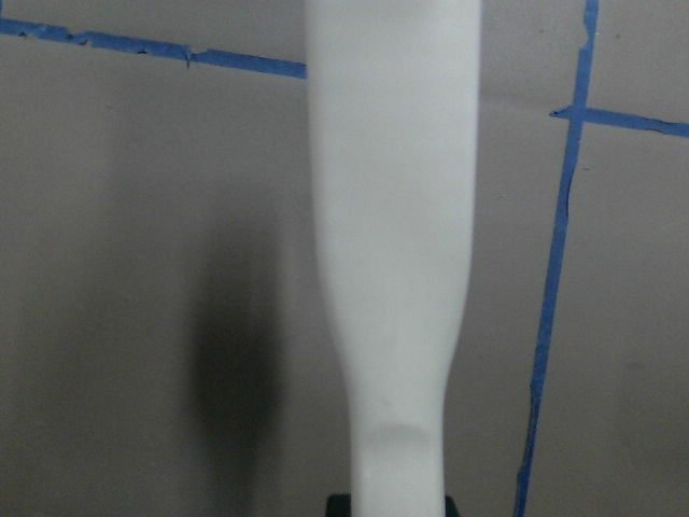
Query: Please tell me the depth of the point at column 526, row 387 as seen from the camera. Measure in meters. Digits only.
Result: 0.356
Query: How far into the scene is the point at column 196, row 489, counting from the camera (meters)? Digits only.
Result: 0.341
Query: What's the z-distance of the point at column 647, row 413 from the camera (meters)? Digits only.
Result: 0.362
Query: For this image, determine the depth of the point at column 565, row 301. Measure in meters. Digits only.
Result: 0.356
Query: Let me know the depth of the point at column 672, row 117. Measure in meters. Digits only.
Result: 0.357
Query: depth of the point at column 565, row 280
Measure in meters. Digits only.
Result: 0.355
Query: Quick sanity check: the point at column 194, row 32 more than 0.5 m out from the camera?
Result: No.
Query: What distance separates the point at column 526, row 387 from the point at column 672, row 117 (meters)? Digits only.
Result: 0.220
